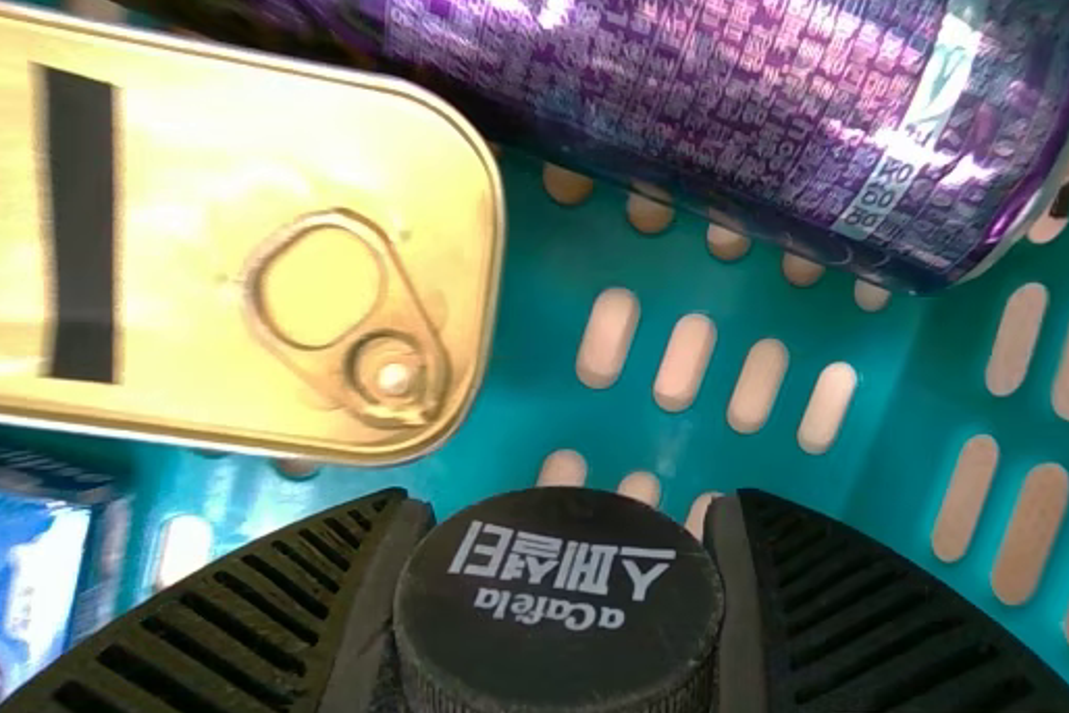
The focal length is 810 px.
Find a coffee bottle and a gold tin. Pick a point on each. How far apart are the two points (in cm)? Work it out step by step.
Coffee bottle: at (558, 630), depth: about 9.5 cm
Gold tin: at (192, 229), depth: about 11.5 cm
Offset across the image: about 7.5 cm
Depth offset = 11.5 - 9.5 = 2.0 cm
Straight-line distance = sqrt(offset across the image^2 + depth offset^2) = sqrt(7.5^2 + 2.0^2) = 7.8 cm
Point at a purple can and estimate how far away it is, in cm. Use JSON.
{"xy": [793, 102], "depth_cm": 11.7}
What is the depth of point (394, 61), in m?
0.12
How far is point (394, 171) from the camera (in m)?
0.12
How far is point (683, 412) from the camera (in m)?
0.18
